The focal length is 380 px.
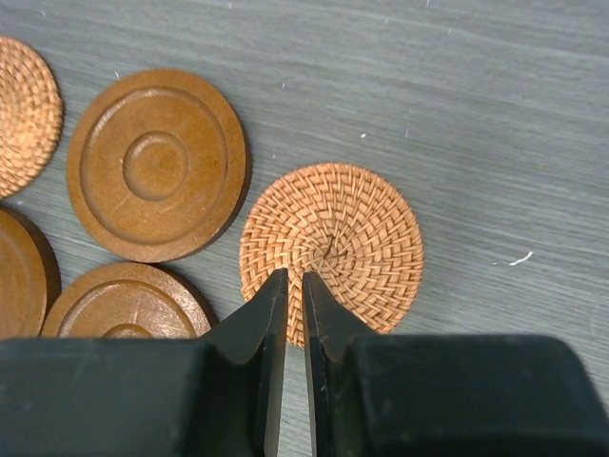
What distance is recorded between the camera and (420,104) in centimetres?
19.7

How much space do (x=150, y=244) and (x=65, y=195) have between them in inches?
2.82

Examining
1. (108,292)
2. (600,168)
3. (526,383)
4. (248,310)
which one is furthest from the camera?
(108,292)

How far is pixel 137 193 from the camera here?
213mm

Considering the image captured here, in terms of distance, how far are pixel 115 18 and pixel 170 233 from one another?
0.464 feet

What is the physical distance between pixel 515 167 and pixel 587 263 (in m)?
0.058

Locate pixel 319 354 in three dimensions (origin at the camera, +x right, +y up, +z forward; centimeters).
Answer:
(0.4, -2.3, 7.1)

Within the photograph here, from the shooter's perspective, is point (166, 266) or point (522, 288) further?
point (166, 266)

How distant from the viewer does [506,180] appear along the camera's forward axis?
188 millimetres

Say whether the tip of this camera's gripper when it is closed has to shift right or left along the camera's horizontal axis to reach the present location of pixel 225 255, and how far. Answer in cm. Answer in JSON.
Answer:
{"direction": "left", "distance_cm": 3.9}

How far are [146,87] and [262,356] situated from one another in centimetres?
19.5

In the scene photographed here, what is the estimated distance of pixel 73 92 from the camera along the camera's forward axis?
0.231m

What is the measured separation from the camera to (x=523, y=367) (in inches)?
1.27

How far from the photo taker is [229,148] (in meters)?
0.201

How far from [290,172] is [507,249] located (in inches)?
4.64

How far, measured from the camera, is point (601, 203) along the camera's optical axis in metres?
0.181

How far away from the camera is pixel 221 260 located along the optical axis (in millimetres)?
210

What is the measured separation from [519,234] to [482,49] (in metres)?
0.098

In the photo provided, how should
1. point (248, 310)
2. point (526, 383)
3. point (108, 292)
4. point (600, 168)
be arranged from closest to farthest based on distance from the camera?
1. point (526, 383)
2. point (248, 310)
3. point (600, 168)
4. point (108, 292)

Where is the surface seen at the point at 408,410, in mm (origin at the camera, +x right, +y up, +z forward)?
(9, -14, 30)

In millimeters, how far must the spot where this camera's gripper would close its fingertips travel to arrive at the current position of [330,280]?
50

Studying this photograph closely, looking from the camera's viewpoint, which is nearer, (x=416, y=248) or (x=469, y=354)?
(x=469, y=354)

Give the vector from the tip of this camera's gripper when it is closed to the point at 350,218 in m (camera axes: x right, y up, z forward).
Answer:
(0.029, 0.025, 0.046)

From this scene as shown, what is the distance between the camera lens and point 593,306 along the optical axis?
179 mm

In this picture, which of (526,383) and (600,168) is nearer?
(526,383)

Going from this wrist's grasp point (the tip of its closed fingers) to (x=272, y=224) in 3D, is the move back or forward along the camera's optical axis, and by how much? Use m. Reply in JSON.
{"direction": "forward", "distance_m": 0.052}

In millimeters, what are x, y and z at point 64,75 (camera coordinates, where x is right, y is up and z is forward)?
(-148, 99, 232)
